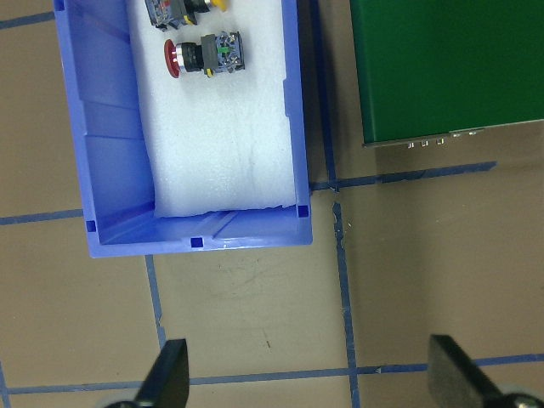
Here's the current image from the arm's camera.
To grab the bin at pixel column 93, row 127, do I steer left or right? left
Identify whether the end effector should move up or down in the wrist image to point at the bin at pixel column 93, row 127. up
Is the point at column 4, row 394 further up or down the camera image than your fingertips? down
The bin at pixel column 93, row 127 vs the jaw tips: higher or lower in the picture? higher
